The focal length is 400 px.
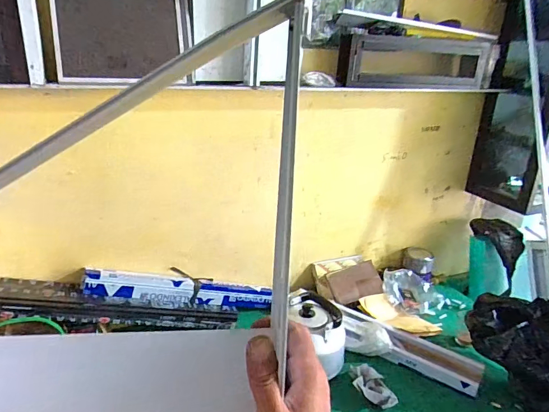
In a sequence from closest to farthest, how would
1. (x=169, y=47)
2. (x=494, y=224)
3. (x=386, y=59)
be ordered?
(x=169, y=47) → (x=386, y=59) → (x=494, y=224)

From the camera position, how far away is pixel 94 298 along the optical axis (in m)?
1.12

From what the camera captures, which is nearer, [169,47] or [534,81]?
[169,47]

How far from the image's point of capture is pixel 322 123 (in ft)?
4.37

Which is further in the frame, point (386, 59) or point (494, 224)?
point (494, 224)

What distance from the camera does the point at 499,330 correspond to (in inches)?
41.81

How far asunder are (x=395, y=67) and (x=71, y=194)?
1014 millimetres

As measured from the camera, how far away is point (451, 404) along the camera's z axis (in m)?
1.10

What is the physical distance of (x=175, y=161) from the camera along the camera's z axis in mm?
1160

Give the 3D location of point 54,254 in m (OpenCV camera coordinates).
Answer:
(-0.616, 0.136, 1.120)

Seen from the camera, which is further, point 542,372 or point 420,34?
point 420,34

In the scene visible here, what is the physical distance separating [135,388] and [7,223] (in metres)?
0.86

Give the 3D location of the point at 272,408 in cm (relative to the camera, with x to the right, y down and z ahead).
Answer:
(-0.1, 14.2, 28.3)

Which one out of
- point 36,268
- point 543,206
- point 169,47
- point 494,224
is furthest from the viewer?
point 494,224

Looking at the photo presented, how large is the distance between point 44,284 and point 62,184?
11.04 inches

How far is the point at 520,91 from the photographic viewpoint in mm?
1408

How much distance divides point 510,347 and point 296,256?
711mm

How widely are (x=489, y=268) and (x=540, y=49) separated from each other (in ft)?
2.61

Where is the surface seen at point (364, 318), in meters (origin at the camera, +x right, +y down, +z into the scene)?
(0.280, 0.349, 1.260)

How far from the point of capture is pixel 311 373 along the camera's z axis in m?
0.32

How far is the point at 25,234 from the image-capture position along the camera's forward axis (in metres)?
1.07

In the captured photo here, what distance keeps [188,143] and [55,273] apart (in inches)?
20.69

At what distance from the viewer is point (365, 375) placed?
42.78 inches
